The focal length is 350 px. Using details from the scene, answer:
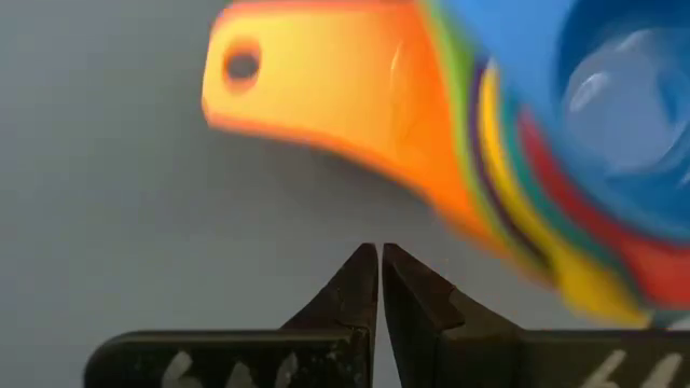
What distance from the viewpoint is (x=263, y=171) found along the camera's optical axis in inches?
4.78

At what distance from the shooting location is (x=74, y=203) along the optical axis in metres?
0.109

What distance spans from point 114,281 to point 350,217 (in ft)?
0.280

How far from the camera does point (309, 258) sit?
0.442 feet

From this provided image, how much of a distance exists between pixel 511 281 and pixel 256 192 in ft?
0.408

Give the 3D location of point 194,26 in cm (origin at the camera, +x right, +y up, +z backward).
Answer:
(-4.6, 5.2, -10.4)

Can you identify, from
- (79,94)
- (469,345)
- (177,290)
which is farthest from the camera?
(177,290)

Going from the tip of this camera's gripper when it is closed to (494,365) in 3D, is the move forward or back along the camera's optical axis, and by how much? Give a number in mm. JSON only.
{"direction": "back", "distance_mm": 68}

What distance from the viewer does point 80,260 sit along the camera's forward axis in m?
0.114

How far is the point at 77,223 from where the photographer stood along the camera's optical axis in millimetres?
111

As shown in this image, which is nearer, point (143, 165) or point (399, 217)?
point (143, 165)

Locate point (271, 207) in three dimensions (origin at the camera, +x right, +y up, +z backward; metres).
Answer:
(-0.028, -0.004, -0.126)

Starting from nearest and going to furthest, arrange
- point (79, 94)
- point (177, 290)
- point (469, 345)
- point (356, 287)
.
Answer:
point (469, 345) < point (356, 287) < point (79, 94) < point (177, 290)

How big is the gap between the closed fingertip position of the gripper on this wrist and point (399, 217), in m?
0.034

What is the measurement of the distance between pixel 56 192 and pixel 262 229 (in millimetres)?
64

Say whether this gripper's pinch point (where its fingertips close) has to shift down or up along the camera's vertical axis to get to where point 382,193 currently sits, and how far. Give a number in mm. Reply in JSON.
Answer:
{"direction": "up", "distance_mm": 21}

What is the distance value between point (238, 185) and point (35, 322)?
81 mm

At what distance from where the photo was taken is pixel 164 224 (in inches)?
4.64

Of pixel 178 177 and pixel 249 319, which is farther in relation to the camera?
pixel 249 319

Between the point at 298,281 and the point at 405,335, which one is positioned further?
the point at 298,281

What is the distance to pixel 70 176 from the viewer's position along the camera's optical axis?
107 millimetres

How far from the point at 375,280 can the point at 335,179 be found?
56mm

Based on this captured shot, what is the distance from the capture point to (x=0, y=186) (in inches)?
4.06

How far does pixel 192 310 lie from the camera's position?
12.9cm

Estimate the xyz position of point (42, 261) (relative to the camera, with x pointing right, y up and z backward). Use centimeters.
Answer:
(-9.9, -2.1, -11.1)

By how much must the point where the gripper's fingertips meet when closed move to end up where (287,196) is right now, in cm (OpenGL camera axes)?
(-3.2, 1.9, -1.7)
